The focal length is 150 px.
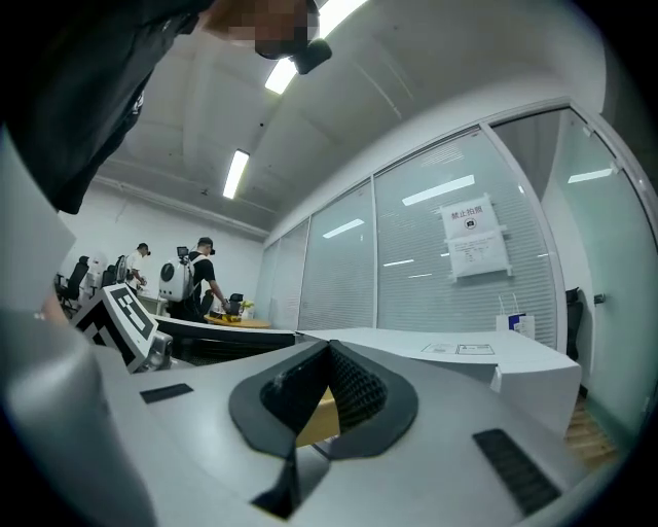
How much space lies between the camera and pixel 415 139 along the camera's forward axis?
1.091 meters

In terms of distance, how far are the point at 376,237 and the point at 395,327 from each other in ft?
2.238

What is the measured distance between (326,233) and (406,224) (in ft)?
3.129

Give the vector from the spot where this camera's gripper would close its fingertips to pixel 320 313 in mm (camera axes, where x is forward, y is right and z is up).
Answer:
(1397, -87, -442)

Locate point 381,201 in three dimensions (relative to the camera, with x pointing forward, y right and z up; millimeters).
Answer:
(1249, 447, 534)

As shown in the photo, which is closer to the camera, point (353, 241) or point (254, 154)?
point (353, 241)

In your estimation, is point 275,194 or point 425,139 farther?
point 275,194

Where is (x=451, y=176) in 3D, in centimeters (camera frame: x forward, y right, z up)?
(82.0, 83.1, 59.2)

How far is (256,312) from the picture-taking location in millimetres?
3085

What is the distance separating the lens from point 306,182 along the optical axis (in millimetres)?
2631

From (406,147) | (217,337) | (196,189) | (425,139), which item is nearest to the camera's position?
(217,337)

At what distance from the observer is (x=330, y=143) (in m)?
2.136

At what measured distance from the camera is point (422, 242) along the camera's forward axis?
0.914m

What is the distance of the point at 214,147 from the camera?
2129 millimetres

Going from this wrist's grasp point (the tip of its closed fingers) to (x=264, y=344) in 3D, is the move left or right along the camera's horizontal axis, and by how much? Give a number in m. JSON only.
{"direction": "left", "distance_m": 0.118}

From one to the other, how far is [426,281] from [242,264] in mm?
3627

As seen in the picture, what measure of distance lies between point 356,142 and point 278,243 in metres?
2.193

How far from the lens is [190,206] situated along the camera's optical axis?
2.483 m

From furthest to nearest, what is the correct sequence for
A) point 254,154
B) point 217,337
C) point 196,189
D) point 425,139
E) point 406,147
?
point 196,189 → point 254,154 → point 406,147 → point 425,139 → point 217,337

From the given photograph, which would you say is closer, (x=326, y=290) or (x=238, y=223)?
(x=326, y=290)

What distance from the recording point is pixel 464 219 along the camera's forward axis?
726mm

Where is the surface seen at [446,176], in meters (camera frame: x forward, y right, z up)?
(0.847, 0.808, 0.601)

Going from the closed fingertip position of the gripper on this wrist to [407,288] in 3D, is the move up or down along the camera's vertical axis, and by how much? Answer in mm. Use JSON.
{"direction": "down", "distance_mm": 107}

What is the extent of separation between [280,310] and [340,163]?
90.10 inches

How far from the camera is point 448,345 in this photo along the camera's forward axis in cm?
18.3

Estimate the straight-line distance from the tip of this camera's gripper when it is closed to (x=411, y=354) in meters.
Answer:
0.129

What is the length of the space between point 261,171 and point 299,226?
158.0cm
